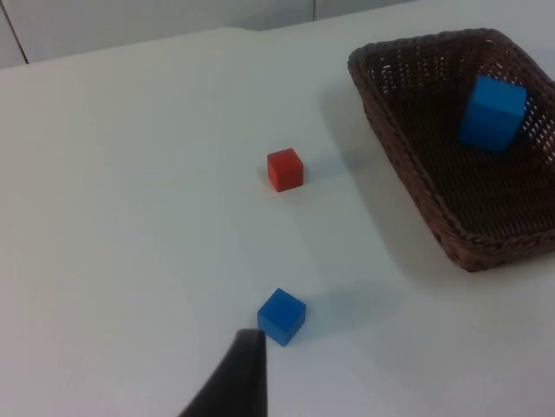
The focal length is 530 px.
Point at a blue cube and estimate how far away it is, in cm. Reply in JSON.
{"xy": [493, 114], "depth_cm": 52.8}
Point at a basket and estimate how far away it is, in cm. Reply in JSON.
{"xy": [395, 143], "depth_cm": 49.5}
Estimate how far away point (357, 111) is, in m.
0.626
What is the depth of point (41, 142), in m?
0.598
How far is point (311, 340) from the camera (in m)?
0.434
